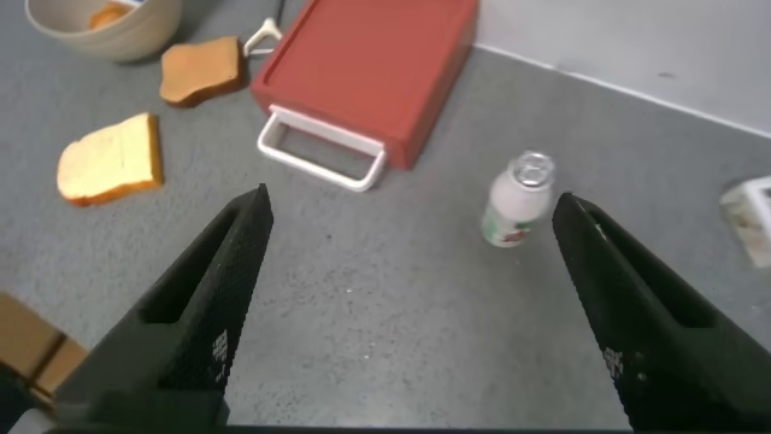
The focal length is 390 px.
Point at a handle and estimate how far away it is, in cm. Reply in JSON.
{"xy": [295, 119], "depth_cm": 45.5}
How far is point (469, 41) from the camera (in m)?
0.489
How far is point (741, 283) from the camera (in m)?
0.382
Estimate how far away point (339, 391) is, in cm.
39.5
